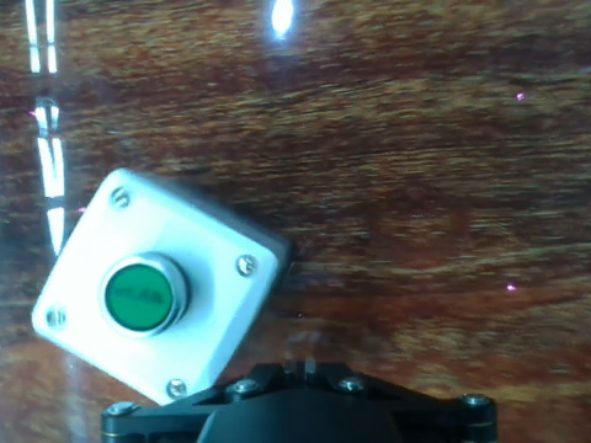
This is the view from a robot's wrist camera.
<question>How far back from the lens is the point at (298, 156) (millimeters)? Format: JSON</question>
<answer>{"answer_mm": 277}</answer>
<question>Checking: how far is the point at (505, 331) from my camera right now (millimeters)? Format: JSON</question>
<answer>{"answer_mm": 270}</answer>
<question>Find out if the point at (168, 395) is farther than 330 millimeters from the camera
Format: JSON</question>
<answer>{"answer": false}</answer>
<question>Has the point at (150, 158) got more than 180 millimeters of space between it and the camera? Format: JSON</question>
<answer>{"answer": true}</answer>
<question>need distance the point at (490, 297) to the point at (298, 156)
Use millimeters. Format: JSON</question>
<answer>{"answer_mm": 117}</answer>
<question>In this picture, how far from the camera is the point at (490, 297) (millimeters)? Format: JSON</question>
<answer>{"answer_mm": 270}</answer>
